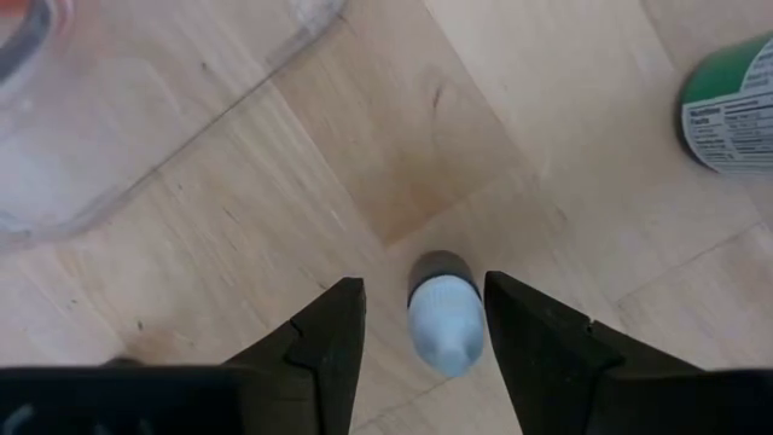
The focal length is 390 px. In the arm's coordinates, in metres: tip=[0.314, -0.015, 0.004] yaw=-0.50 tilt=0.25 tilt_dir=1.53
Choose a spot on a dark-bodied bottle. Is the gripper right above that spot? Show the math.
Dark-bodied bottle: pixel (445, 318)
Spot straight below the gripper: (425, 285)
Error right in the picture ≈ 0.004 m
Error up in the picture ≈ 0.002 m
Picture right, in the arm's axes = (cos(yaw), sin(yaw)) = (cos(-0.50), sin(-0.50)) = (0.878, -0.479)
Picture up, in the arm's axes = (-sin(yaw), cos(yaw)) = (0.479, 0.878)
Move = error right × picture right + error up × picture up = 0.004 × (0.878, -0.479) + 0.002 × (0.479, 0.878) = (0.004, 0.000) m
New position = tip + move = (0.314, -0.015) + (0.004, 0.000) = (0.318, -0.015) m
Length of the move = √(0.004² + 0.000²) = 0.004 m
Lined up (within 0.02 m)? 0.004 < 0.02, so yes
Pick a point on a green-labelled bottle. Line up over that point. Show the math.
Green-labelled bottle: pixel (731, 103)
Spot straight below the gripper: (425, 285)
Error right in the picture ≈ 0.067 m
Error up in the picture ≈ 0.047 m
Picture right, in the arm's axes = (cos(yaw), sin(yaw)) = (cos(-0.50), sin(-0.50)) = (0.878, -0.479)
Picture up, in the arm's axes = (-sin(yaw), cos(yaw)) = (0.479, 0.878)
Move = error right × picture right + error up × picture up = 0.067 × (0.878, -0.479) + 0.047 × (0.479, 0.878) = (0.081, 0.009) m
New position = tip + move = (0.314, -0.015) + (0.081, 0.009) = (0.395, -0.006) m
Length of the move = √(0.081² + 0.009²) = 0.081 m
Lined up before moving (within 0.02 m)? 0.081 ≥ 0.02, so no
